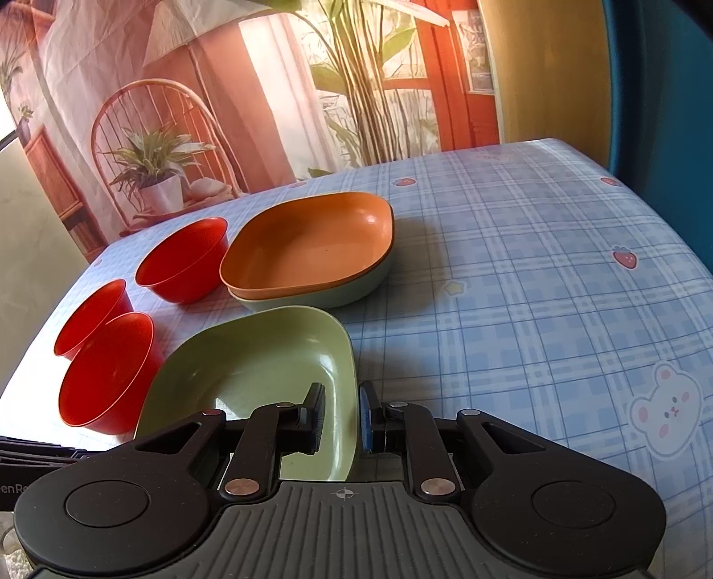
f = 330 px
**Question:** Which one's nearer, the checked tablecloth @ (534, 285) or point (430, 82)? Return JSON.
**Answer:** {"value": "checked tablecloth @ (534, 285)"}

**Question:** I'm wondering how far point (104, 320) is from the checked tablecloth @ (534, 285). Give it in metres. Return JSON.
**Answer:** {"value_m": 0.370}

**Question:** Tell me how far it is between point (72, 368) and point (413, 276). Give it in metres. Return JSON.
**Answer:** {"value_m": 0.314}

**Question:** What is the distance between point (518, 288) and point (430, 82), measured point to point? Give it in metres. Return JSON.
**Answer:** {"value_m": 0.408}

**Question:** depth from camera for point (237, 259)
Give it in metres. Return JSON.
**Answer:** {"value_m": 0.292}

